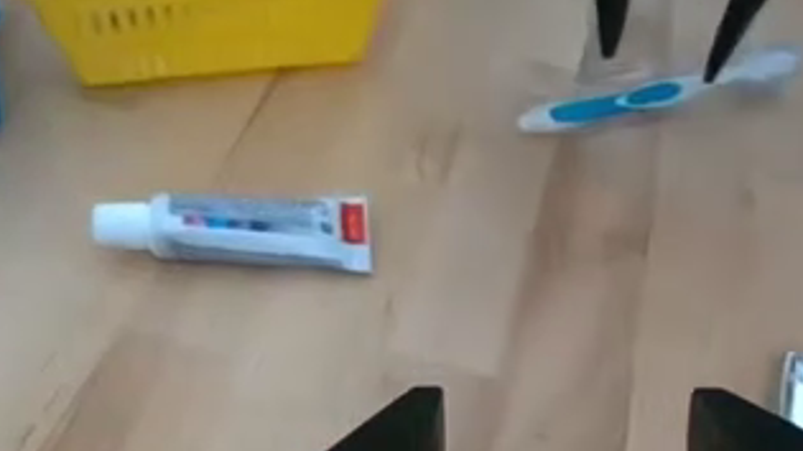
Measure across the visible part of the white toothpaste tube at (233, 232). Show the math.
Actual size ≈ 10.0 cm
Endpoints: (92, 230), (368, 234)
Size in the image = √((368 - 92)² + (234 - 230)²) = 276 px
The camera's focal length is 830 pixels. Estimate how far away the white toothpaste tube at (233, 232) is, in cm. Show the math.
Depth = focal length · actual size / size in the image = 830 · 10.0 / 276 = 30.1 cm
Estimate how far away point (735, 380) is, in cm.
32.1
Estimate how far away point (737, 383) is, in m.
0.320
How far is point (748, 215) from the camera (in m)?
0.378
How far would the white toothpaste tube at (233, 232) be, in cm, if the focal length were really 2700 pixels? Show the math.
Depth = focal length · actual size / size in the image = 2700 · 10.0 / 276 = 97.8 cm
